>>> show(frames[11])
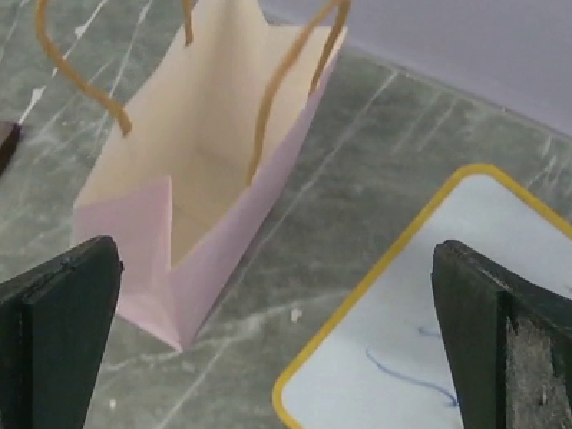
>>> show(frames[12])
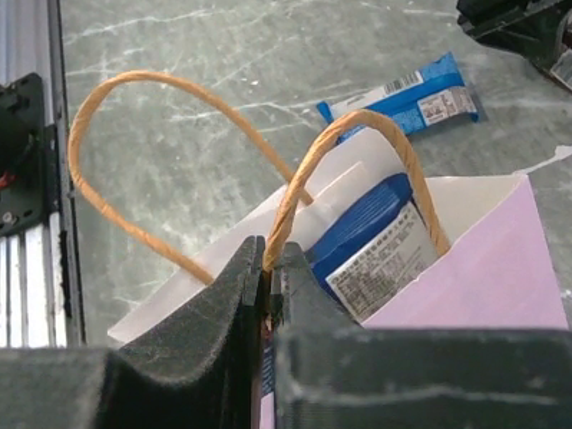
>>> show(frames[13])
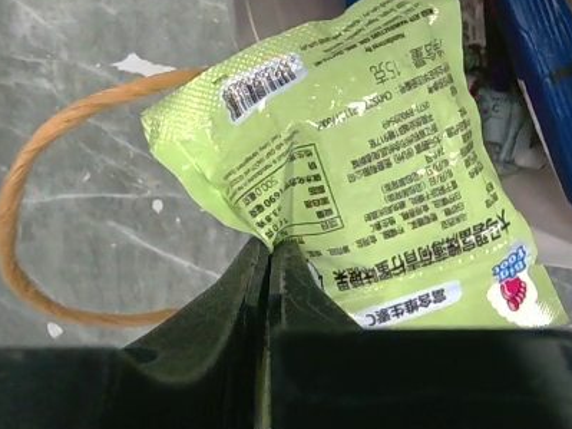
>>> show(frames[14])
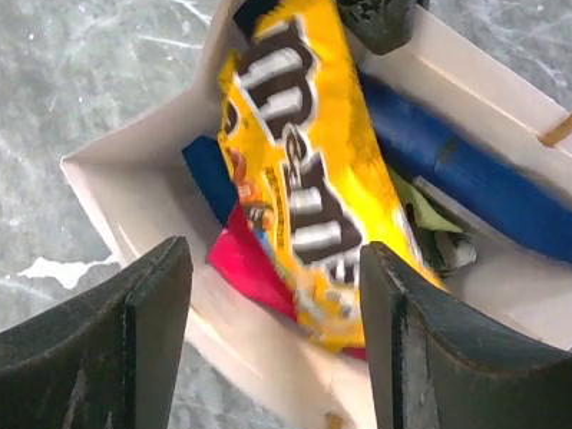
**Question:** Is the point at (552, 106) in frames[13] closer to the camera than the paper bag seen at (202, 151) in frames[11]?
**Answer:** yes

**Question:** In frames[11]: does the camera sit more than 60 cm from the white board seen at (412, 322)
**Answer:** no

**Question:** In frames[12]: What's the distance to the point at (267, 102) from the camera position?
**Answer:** about 52.0 cm

